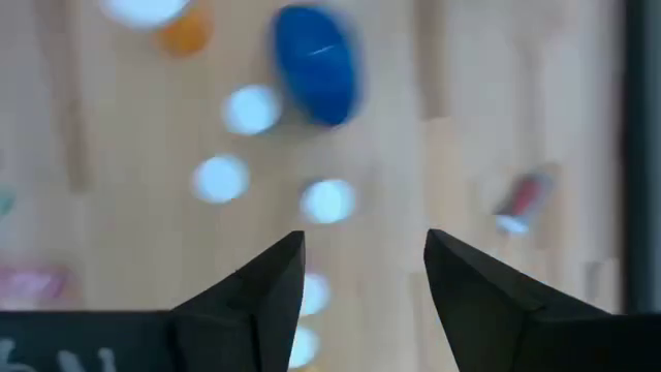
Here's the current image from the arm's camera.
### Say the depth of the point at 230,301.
6.2 centimetres

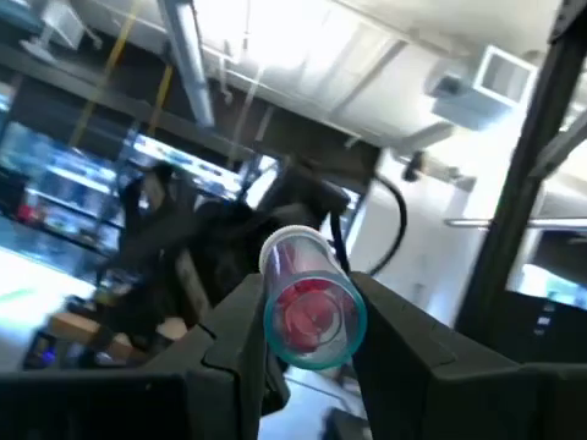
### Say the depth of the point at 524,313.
262.9 centimetres

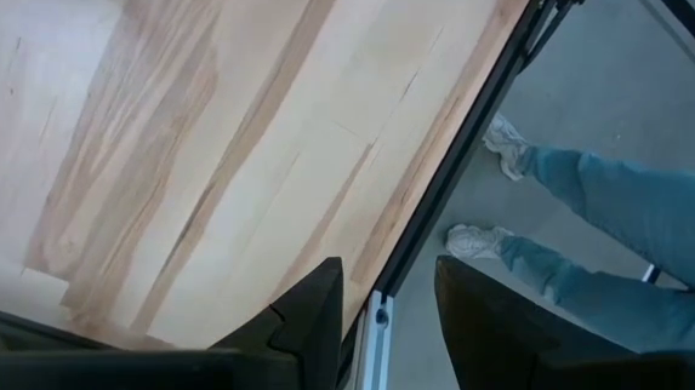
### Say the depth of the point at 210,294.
27.1 centimetres

